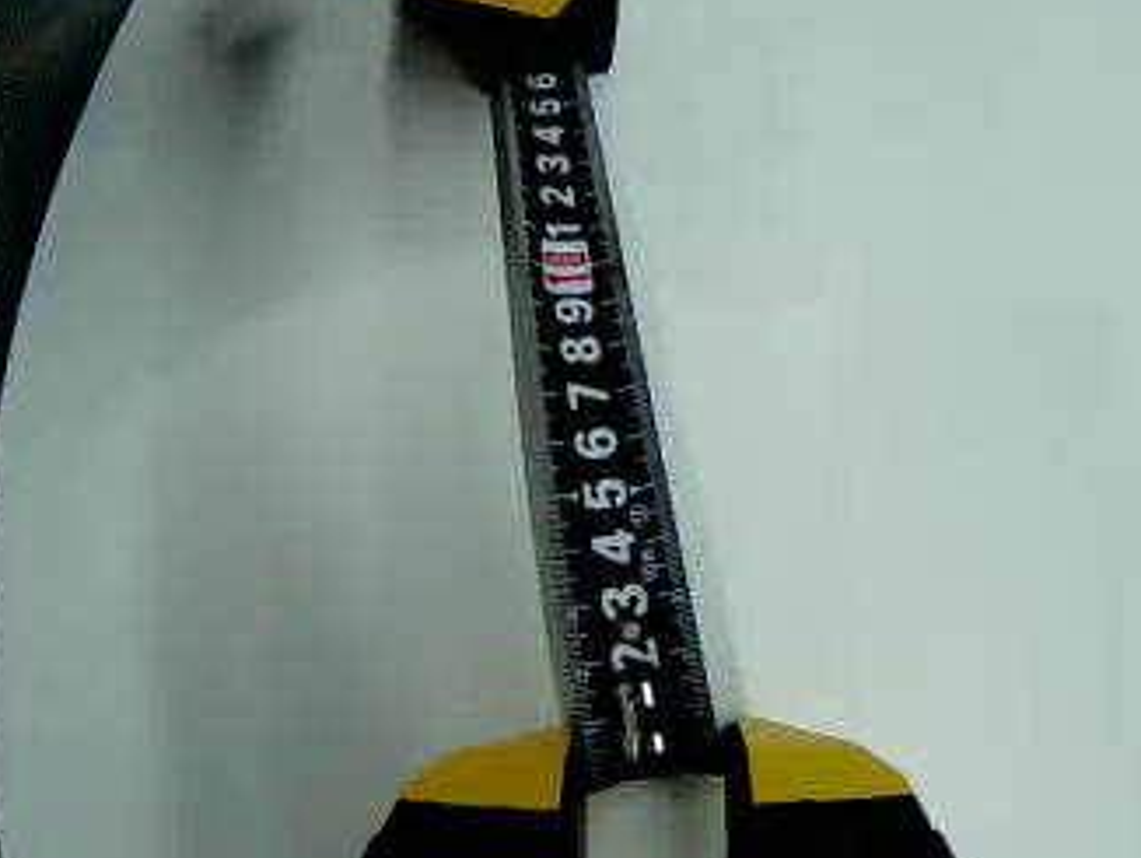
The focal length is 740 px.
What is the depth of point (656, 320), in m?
0.163
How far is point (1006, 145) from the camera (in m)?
0.183
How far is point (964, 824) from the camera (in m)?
0.118
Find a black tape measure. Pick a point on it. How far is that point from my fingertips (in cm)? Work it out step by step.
Where the fingertips would meet: at (681, 718), depth ≈ 12.5 cm
Black tape measure: at (621, 614), depth ≈ 12.3 cm
Ahead = object depth − fingertip depth = 12.3 − 12.5 = -0.2 cm
Right of the fingertips ≈ -1.1 cm
Down from the fingertips ≈ -2.1 cm
Total distance = √(ahead² + right² + down²) = √((-0.2)² + (-1.1)² + (-2.1)²) = 2.4 cm
